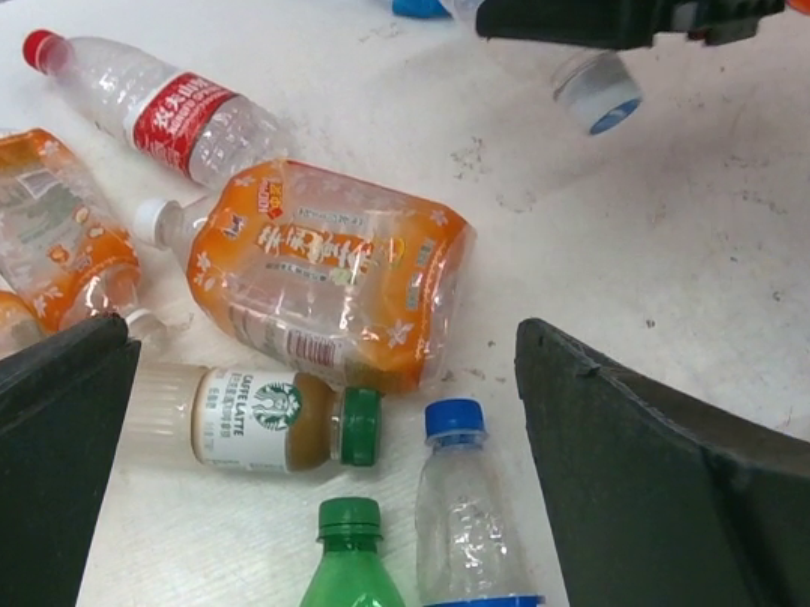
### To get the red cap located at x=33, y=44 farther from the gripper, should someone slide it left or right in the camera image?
left

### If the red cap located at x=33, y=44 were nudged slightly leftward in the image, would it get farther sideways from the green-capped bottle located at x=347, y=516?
yes

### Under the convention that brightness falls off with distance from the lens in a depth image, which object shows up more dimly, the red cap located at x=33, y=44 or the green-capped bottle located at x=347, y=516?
the red cap

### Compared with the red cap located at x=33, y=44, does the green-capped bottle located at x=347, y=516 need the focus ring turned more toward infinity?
no

